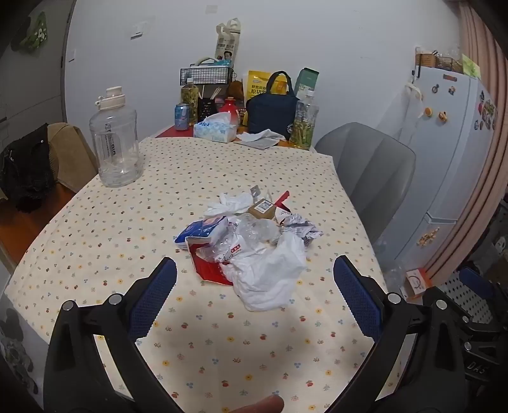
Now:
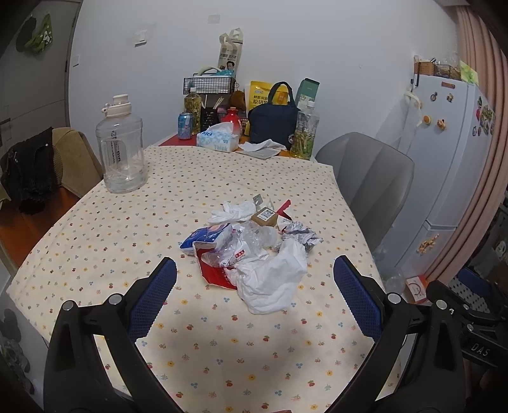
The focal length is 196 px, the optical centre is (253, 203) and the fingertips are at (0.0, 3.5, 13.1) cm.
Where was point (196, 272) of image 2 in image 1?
[191, 267]
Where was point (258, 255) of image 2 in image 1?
[255, 249]
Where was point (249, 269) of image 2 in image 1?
[245, 264]
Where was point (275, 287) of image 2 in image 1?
[273, 283]
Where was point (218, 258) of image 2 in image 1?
[213, 252]
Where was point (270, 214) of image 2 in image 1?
[268, 206]
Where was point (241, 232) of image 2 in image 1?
[237, 226]
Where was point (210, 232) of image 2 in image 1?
[204, 226]
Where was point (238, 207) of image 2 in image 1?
[235, 199]
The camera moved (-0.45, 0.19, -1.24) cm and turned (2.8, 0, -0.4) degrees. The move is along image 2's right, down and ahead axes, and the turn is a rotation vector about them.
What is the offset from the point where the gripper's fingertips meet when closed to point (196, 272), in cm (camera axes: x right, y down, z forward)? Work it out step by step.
In image 1: (191, 267)
Lens distortion: small
Without the rotation = (191, 267) rotated by (-2.8, 0, 0.4) degrees = (189, 277)
Parallax in x = 189 - 196 = -7 px, too small to triangulate
Depth ~ 25.8 cm
Right of the camera ~ -8.2 cm
Down from the camera ~ 9.8 cm
Offset = (right, down, depth) - fingertips = (-8.2, 9.8, 25.8) - (0.0, 3.5, 13.1) = (-8.2, 6.3, 12.7) cm
Between the fingers? no
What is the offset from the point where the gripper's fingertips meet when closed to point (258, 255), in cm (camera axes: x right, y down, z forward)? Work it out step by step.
In image 1: (255, 249)
Lens distortion: small
Without the rotation = (255, 249) rotated by (-2.8, 0, 0.4) degrees = (255, 259)
Parallax in y = 259 - 255 = 4 px, too small to triangulate
Depth ~ 28.7 cm
Right of the camera ~ 0.7 cm
Down from the camera ~ 7.8 cm
Offset = (right, down, depth) - fingertips = (0.7, 7.8, 28.7) - (0.0, 3.5, 13.1) = (0.7, 4.3, 15.6) cm
Between the fingers? no
